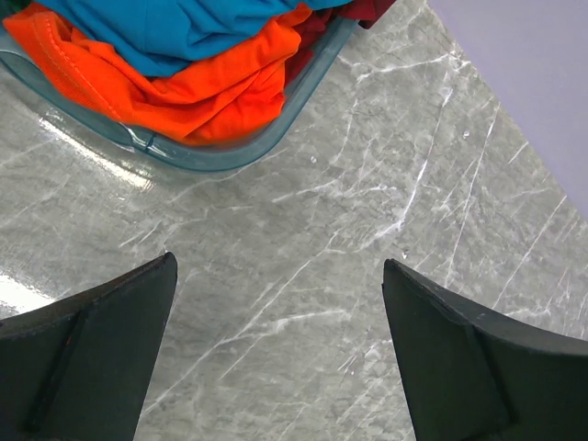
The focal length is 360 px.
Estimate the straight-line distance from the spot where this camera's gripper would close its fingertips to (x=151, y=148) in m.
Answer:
0.143

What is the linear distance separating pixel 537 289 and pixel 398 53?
46.1cm

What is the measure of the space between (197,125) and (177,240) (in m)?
0.125

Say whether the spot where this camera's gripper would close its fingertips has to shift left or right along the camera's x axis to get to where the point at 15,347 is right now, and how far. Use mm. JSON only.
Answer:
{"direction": "left", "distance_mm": 44}

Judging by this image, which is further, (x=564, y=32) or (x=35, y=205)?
(x=564, y=32)

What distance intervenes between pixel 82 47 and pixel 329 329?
345 millimetres

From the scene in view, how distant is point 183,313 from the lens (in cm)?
33.5

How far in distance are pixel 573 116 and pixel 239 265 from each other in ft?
1.658

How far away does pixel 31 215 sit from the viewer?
0.278 m

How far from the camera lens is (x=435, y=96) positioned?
472 mm

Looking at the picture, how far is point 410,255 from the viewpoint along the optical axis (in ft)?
1.524

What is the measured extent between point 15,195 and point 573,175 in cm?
75.2

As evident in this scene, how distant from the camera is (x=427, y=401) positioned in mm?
100

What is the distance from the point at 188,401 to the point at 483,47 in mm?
557

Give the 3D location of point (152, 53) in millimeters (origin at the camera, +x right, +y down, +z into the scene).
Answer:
(-88, -106, 223)

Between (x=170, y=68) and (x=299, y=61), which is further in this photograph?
(x=299, y=61)

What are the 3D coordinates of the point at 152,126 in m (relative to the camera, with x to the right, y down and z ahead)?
(-0.089, -0.061, 0.226)

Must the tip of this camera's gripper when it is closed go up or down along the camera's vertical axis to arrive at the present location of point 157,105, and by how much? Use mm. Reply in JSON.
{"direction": "up", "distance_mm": 94}

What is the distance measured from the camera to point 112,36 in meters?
0.210

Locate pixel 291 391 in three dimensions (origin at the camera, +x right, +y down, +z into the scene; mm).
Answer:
(-1, 185, 392)

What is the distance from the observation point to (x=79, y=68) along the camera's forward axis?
0.194 m

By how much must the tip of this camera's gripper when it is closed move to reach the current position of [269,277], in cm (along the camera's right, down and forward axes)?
(-1.8, 3.9, 22.4)

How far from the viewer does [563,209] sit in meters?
0.633

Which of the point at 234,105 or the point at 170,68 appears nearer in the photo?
the point at 170,68

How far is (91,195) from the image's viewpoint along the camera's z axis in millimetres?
295

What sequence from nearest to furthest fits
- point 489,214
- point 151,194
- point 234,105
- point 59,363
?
point 59,363
point 234,105
point 151,194
point 489,214

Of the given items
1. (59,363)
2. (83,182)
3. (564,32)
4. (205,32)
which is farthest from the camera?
(564,32)
